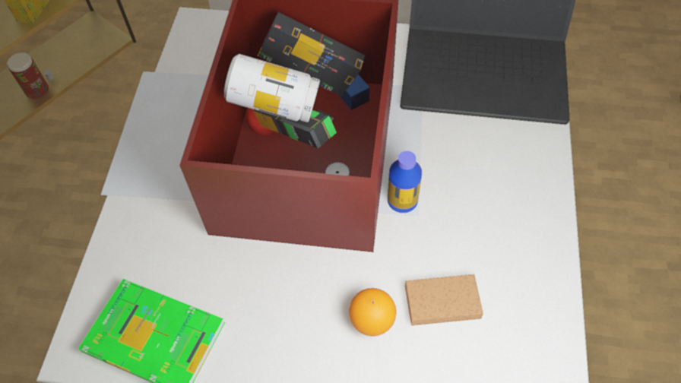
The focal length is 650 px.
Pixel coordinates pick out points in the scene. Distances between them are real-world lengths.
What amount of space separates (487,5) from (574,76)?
1.05 metres

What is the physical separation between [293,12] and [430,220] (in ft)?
1.52

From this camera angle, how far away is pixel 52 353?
1054mm

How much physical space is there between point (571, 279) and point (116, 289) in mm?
772

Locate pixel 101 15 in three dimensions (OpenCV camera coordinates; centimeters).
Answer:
(-92.4, -68.0, 250.4)

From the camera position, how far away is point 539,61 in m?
1.36

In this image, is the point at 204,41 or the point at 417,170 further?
the point at 204,41

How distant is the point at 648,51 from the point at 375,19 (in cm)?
155.6

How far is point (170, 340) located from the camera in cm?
104.2

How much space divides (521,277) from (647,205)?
1.09 m

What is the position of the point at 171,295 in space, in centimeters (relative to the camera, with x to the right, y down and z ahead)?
(-28.9, 17.7, 110.5)

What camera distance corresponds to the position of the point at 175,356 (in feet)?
3.37

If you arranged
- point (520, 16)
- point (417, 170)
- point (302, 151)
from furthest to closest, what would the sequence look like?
1. point (520, 16)
2. point (302, 151)
3. point (417, 170)

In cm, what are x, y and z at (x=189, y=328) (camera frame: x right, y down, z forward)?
(-24.5, 22.3, 105.2)

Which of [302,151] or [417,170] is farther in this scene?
[302,151]

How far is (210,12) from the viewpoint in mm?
1480

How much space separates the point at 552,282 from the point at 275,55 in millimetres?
645

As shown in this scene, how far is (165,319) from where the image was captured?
106.1cm

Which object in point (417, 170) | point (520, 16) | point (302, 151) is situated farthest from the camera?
point (520, 16)

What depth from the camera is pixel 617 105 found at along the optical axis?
2205mm

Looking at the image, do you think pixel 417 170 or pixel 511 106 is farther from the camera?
pixel 511 106

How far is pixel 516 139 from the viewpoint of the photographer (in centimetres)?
126.6

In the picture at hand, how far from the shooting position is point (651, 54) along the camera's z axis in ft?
7.64
